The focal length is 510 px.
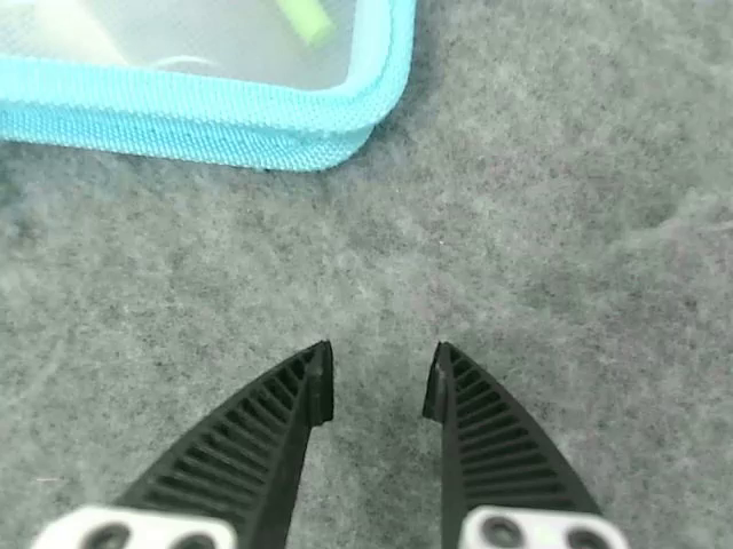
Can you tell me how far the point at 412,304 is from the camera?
13.9 centimetres

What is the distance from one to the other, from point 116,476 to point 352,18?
13.7 cm

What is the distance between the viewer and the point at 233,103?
0.381 ft

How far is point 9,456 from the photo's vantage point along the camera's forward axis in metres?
0.13

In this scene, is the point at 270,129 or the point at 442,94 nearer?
the point at 270,129

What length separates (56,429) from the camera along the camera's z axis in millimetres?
130

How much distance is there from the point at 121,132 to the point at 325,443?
0.304 ft

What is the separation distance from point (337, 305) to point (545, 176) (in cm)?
6.9

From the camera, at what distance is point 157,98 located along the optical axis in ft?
0.37

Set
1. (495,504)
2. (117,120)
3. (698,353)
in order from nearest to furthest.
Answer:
1. (495,504)
2. (117,120)
3. (698,353)

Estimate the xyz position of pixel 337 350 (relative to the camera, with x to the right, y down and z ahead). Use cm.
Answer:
(-1.1, 2.0, 13.6)

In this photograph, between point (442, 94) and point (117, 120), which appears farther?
point (442, 94)

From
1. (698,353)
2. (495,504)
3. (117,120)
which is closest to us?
(495,504)

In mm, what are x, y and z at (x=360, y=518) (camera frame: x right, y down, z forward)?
(-4, 62, 132)

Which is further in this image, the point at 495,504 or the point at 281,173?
the point at 281,173

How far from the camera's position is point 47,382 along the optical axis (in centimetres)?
13.1

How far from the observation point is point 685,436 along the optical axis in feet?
0.46

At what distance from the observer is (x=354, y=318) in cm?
13.8

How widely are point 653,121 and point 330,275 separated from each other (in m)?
0.10

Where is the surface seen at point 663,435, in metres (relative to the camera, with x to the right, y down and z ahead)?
(0.077, 0.043, 0.139)

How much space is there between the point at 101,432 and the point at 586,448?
0.12 m

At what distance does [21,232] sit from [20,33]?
5.6 cm

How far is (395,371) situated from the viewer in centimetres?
13.6
